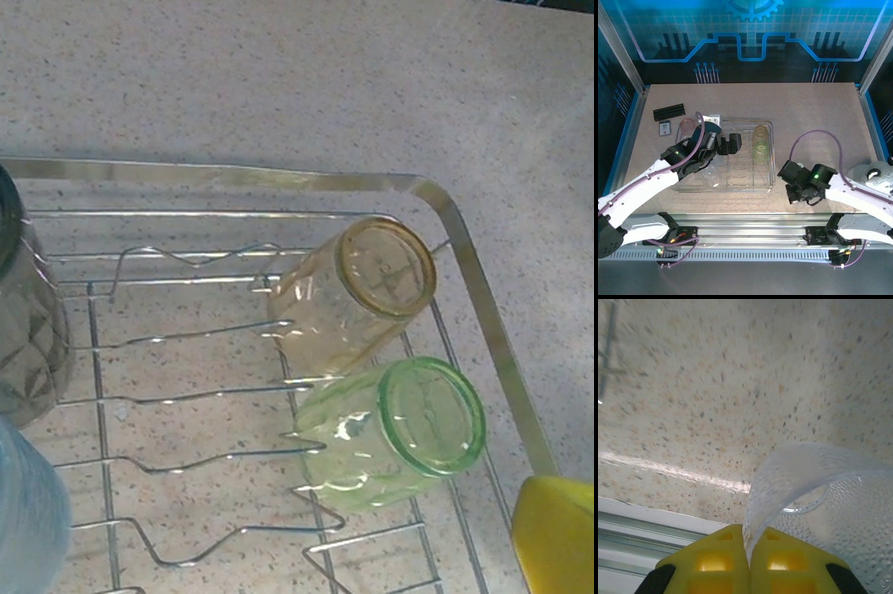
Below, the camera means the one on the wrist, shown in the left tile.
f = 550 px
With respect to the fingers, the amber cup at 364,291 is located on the right.
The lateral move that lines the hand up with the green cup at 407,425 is 74 mm right.
